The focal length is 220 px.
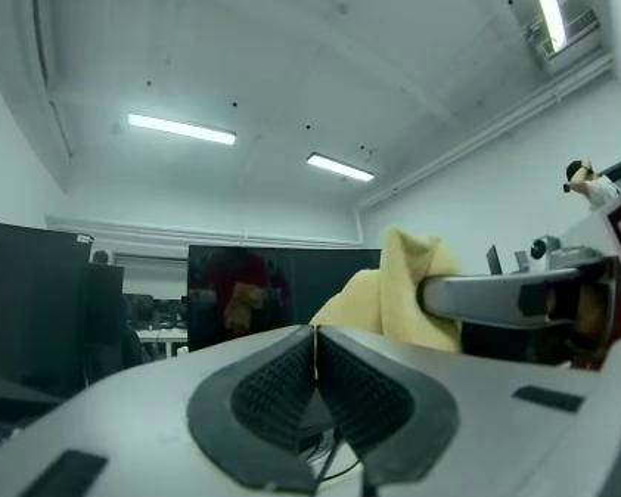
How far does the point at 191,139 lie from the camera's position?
2759 millimetres

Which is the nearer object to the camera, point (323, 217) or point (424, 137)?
point (424, 137)

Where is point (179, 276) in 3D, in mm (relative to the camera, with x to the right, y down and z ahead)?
(-2075, 495, 3278)

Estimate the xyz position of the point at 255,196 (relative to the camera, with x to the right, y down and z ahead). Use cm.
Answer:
(-97.1, -90.1, 378.9)

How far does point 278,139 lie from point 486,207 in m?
3.23

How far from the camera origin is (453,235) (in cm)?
308.9

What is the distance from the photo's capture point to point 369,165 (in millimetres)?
3892

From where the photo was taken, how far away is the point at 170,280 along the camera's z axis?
3.19 metres

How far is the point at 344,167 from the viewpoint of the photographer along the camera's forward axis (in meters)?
2.96

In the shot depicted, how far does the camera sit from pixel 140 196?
2830 millimetres

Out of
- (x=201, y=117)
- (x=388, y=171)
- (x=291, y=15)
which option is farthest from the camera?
(x=388, y=171)

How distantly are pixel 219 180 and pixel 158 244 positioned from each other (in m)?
1.42

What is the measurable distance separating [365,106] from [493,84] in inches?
76.06

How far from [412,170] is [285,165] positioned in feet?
7.56

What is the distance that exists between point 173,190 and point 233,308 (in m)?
3.54

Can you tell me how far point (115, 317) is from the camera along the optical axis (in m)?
0.50

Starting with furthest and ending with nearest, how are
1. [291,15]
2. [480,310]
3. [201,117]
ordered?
[201,117]
[291,15]
[480,310]

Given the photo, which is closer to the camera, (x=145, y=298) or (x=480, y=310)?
(x=480, y=310)

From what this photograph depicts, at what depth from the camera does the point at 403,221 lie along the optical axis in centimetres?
382.2

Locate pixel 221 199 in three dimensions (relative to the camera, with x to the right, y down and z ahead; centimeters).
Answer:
(-147.7, -78.3, 348.1)

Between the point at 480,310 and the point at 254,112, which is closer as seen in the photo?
the point at 480,310

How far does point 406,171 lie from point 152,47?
4.22 metres

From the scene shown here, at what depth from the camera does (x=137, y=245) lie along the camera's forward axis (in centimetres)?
283.0
